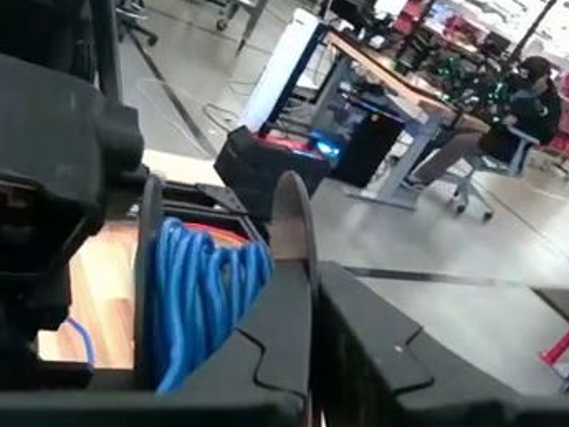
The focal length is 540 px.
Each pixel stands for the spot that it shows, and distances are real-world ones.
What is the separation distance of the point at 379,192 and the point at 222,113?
3.808ft

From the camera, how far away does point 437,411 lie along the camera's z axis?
0.05m

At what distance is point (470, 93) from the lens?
133.71 inches

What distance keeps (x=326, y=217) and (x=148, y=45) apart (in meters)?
1.98

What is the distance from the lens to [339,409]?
8.3 centimetres

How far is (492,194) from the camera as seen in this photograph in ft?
16.48

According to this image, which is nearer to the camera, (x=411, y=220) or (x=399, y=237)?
(x=399, y=237)

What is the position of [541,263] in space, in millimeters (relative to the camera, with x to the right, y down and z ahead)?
(1918, 372, 4084)

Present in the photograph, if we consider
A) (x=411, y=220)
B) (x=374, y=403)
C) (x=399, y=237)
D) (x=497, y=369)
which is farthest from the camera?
(x=411, y=220)

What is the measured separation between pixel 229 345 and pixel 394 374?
0.02m

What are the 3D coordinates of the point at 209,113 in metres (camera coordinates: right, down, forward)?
(-0.478, -0.633, 3.324)

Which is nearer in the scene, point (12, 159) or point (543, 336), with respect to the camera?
point (12, 159)

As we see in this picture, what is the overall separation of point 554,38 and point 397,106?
2.62 meters

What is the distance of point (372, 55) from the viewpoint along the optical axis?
341.8 cm

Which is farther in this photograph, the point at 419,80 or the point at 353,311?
the point at 419,80

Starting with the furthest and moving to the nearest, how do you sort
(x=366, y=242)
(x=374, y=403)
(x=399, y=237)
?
(x=399, y=237)
(x=366, y=242)
(x=374, y=403)

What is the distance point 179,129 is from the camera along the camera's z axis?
2.95m

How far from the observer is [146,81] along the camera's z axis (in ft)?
10.76

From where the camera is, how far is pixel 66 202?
11.2cm

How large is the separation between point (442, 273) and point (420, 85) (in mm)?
1162

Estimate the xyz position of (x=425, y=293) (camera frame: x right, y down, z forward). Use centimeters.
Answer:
(72.1, 40.8, 278.8)

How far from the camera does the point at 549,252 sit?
444.4 cm

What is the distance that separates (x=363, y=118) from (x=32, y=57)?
333.5cm
